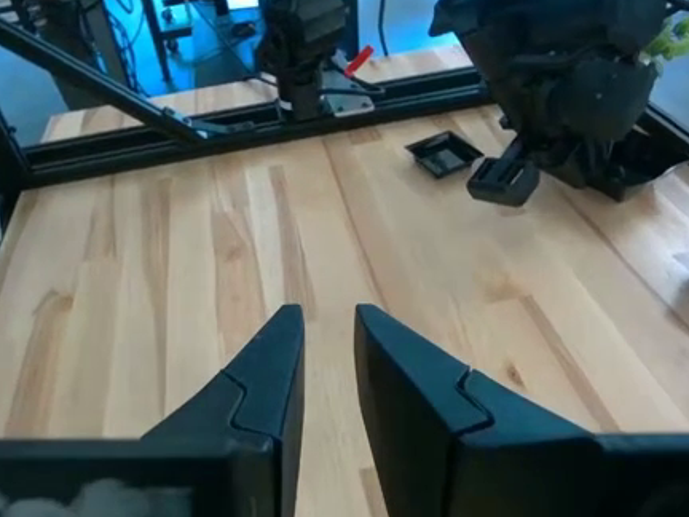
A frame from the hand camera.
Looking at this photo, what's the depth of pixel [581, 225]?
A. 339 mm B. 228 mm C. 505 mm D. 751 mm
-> C. 505 mm
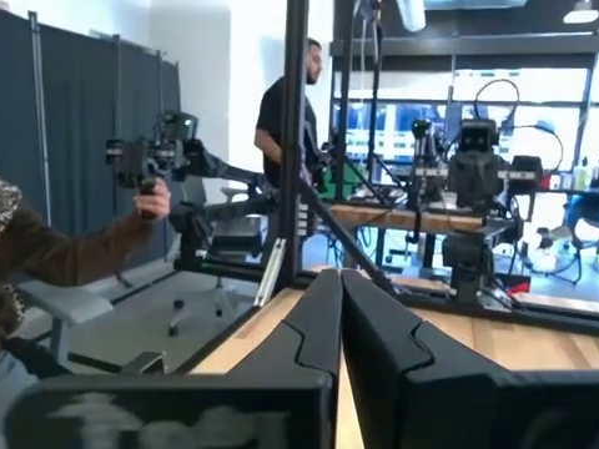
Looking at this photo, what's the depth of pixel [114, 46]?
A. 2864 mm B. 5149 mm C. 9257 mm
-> A. 2864 mm
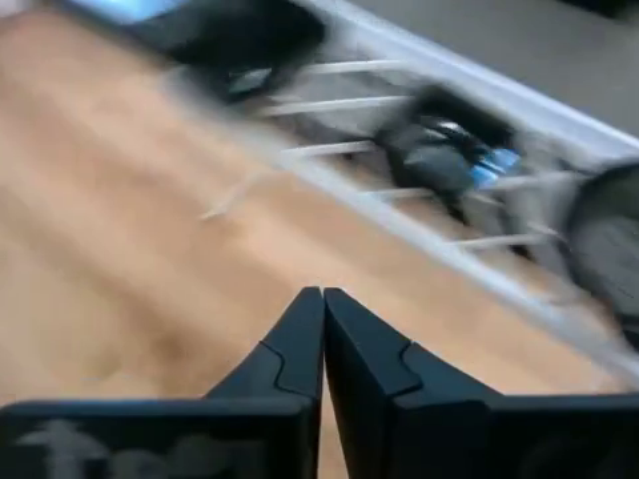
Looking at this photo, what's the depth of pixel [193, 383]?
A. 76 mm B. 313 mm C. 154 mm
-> B. 313 mm
